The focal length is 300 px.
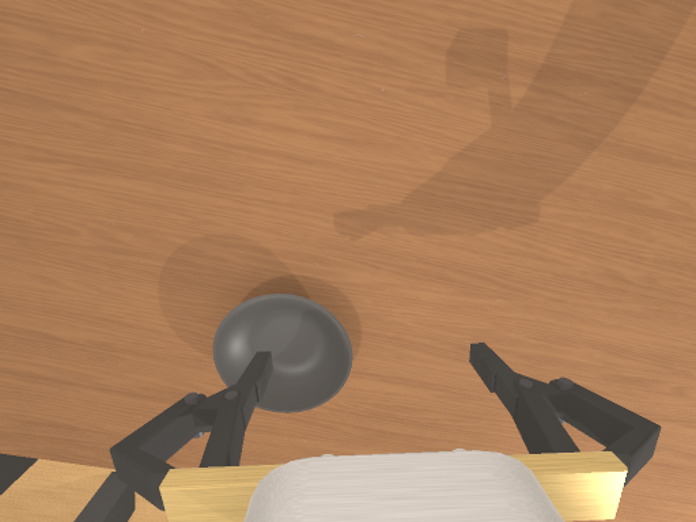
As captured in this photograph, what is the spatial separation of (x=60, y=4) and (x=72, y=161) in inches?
4.55

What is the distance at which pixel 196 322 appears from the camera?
0.310 metres

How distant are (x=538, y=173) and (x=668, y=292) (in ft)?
0.647

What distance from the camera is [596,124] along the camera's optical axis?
0.255 meters

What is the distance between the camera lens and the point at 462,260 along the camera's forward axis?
0.292m

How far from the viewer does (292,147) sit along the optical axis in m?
0.259

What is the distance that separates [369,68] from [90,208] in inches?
10.99

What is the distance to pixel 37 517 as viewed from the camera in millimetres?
1623

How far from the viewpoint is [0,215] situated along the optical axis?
27.4cm

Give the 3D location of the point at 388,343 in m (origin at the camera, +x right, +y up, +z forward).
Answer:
(0.043, -0.089, 0.320)

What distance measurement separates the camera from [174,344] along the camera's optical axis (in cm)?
31.7

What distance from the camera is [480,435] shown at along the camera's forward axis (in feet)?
1.183

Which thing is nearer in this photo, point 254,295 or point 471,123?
point 471,123

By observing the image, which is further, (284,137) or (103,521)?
(103,521)

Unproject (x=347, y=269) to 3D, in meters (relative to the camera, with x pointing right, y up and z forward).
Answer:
(-0.001, -0.009, 0.294)

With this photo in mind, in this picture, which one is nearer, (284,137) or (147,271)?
(284,137)

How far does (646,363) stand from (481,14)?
397 millimetres
